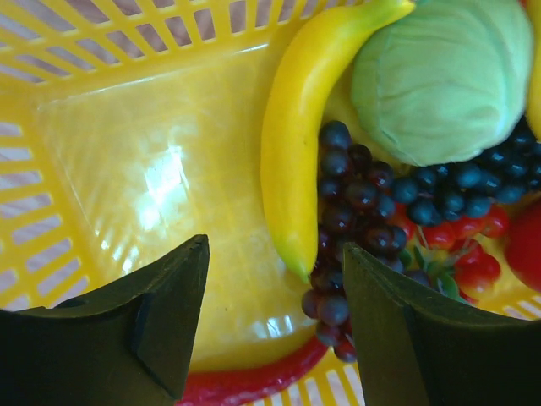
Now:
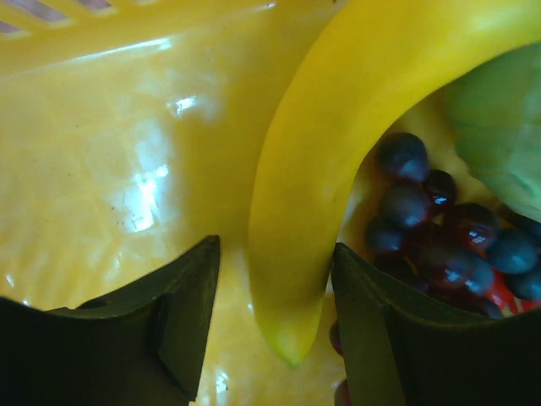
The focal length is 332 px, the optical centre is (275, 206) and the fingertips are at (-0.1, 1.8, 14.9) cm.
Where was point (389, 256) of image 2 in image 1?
[331, 199]
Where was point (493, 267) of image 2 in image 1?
[394, 200]
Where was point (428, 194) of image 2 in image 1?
[351, 156]
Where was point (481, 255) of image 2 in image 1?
[385, 192]
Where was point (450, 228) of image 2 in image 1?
[364, 176]
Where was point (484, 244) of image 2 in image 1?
[385, 184]
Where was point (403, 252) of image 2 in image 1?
[339, 195]
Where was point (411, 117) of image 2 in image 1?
[338, 112]
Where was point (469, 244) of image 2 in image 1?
[377, 185]
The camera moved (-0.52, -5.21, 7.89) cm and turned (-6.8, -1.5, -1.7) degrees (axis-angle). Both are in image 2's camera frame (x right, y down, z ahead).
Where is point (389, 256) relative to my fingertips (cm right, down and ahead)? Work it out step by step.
Match in image 1: (331, 199)
Lens distortion: small
Corrected for the turn = (331, 199) rotated by (6.8, 1.5, 1.7) degrees = (341, 161)
Parallax in y = 161 - 256 = -95 px
Pixels from centre = 161 - 206 = -45 px
Depth = (focal length × move down - pixels from centre × move ahead) / parallax = (332 × (-5.21) - (-45) × 7.89) / (-95) = (-1729.72 - (-355.05)) / (-95) = -1374.67 / (-95) = 14.5 cm
Right of the camera = (x - centre x) × depth / focal length = (389 - 275) × 14.5 / 332 = 5.0 cm
Down from the camera = (y - centre y) × depth / focal length = (256 - 206) × 14.5 / 332 = 2.2 cm
Offset = (right, down, depth) - fingertips = (5.0, 2.2, 14.5) - (-0.1, 1.8, 14.9) = (5.1, 0.4, -0.4) cm
Would closing now pinch that exact spot? no
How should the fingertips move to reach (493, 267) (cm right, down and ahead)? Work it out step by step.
Match in image 1: (394, 200)
Lens distortion: small
Corrected for the turn = (394, 200) rotated by (6.8, 1.5, 1.7) degrees = (406, 164)
Parallax in y = 164 - 267 = -103 px
Pixels from centre = 164 - 206 = -42 px
Depth = (focal length × move down - pixels from centre × move ahead) / parallax = (332 × (-5.21) - (-42) × 7.89) / (-103) = (-1729.72 - (-331.38)) / (-103) = -1398.34 / (-103) = 13.6 cm
Right of the camera ≈ 9.1 cm
Down from the camera ≈ 2.6 cm
Offset = (right, down, depth) - fingertips = (9.1, 2.6, 13.6) - (-0.1, 1.8, 14.9) = (9.2, 0.8, -1.3) cm
Would closing now pinch that exact spot? no
